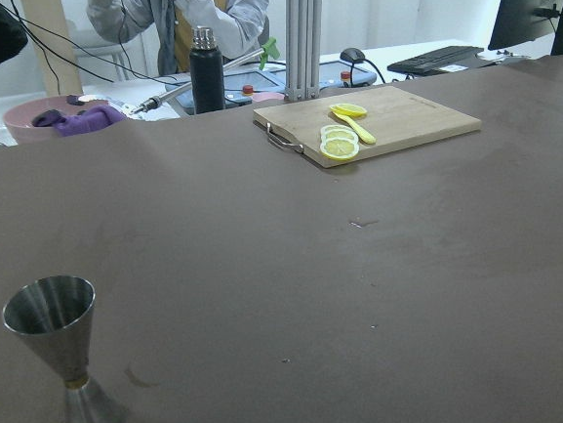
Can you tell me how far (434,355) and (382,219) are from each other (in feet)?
0.681

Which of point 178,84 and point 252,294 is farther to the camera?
point 178,84

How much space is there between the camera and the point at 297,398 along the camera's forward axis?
331 mm

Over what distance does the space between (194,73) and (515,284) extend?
76.3 cm

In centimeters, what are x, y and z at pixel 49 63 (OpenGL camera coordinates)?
(-61.7, 39.2, -121.3)

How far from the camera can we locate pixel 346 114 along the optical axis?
781 mm

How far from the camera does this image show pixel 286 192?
0.598 meters

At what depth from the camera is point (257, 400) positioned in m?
0.330

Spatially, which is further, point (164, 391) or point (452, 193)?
point (452, 193)

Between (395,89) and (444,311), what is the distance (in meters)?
0.641

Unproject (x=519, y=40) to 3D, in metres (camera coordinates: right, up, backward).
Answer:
(0.671, 0.482, -1.277)

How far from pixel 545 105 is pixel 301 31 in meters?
0.510

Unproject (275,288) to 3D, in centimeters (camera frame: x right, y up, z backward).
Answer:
(-0.6, -7.4, -43.6)

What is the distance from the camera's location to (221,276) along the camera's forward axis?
450 mm

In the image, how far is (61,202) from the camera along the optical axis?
1.898 feet

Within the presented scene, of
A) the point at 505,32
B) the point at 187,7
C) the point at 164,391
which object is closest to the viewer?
the point at 164,391

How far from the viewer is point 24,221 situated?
21.26 inches

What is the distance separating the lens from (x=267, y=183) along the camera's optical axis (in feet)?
2.041

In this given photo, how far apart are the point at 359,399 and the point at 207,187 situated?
0.367 meters

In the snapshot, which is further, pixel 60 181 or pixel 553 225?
pixel 60 181

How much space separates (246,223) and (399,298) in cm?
20.0

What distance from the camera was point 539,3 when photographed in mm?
1266

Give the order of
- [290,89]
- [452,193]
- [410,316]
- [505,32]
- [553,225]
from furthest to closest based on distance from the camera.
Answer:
[505,32], [290,89], [452,193], [553,225], [410,316]
